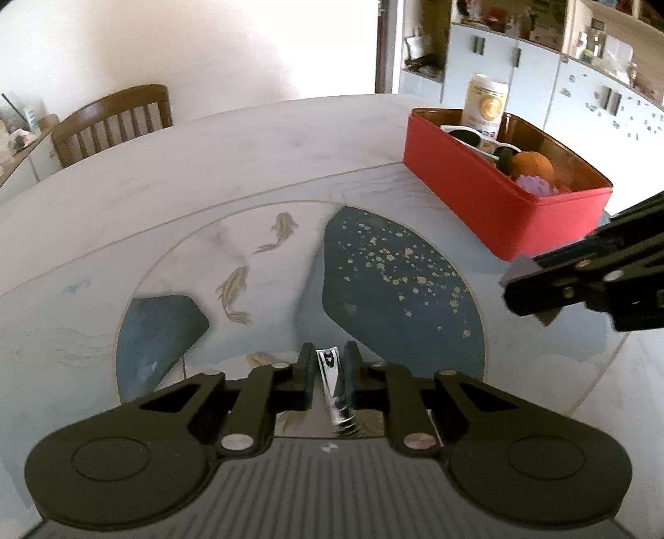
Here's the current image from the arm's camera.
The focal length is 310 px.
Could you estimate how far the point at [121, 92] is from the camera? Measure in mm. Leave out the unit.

722

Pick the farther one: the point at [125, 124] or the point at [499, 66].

point at [499, 66]

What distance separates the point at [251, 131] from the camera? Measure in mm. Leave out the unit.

398

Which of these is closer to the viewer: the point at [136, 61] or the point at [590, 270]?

point at [590, 270]

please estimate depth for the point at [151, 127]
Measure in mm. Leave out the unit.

858

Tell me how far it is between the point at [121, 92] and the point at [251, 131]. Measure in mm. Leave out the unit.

777

